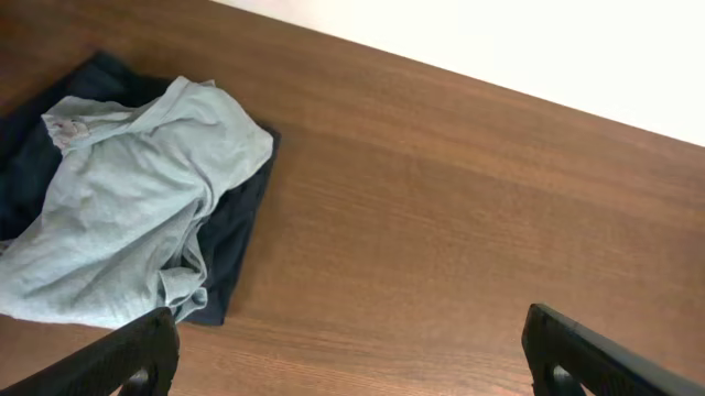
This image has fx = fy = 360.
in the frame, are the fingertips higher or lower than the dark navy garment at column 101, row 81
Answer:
lower
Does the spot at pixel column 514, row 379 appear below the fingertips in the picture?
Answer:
yes
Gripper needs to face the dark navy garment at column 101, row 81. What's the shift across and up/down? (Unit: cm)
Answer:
left 27.2, then up 1.8
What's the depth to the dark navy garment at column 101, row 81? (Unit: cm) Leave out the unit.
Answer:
38.2
